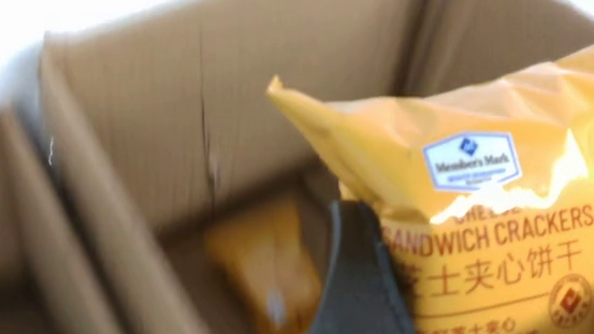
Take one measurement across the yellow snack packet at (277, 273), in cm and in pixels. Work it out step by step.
True size ≈ 4.9 cm
Endpoints: (238, 288), (311, 261)
Apparent size = √((311 − 238)² + (288 − 261)²) = 78 px
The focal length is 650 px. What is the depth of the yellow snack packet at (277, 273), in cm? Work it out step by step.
Distance from the camera = focal length × true size / apparent size = 650 × 4.9 / 78 = 40.8 cm
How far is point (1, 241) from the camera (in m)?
0.358
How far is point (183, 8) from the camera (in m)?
0.327
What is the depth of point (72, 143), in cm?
27.6
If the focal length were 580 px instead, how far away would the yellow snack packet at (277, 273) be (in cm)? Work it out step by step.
Distance from the camera = focal length × true size / apparent size = 580 × 4.9 / 78 = 36.4 cm
